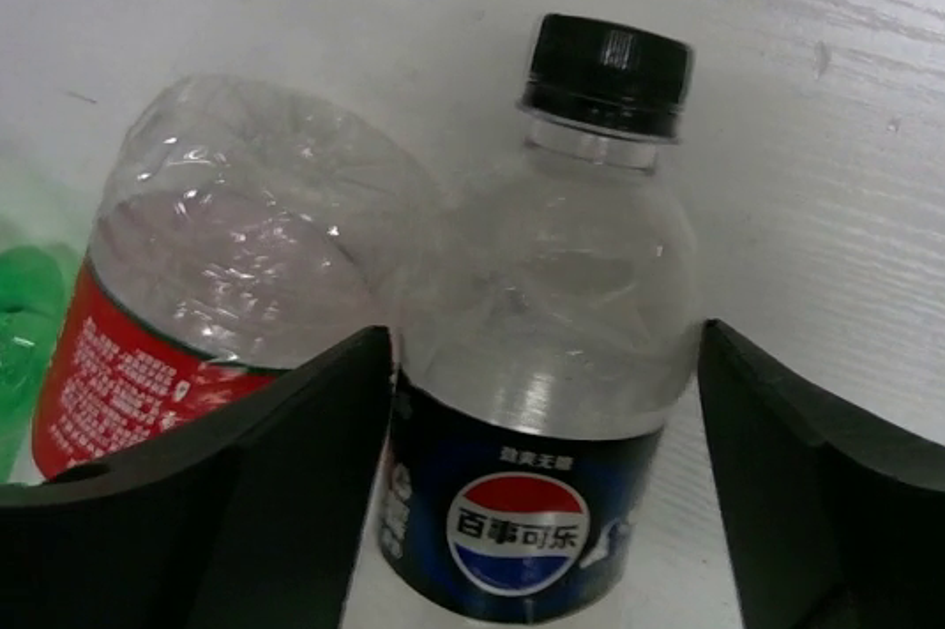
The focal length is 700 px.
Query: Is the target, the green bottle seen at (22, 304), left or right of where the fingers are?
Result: left
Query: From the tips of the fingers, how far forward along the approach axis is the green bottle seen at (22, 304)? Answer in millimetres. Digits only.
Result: 31
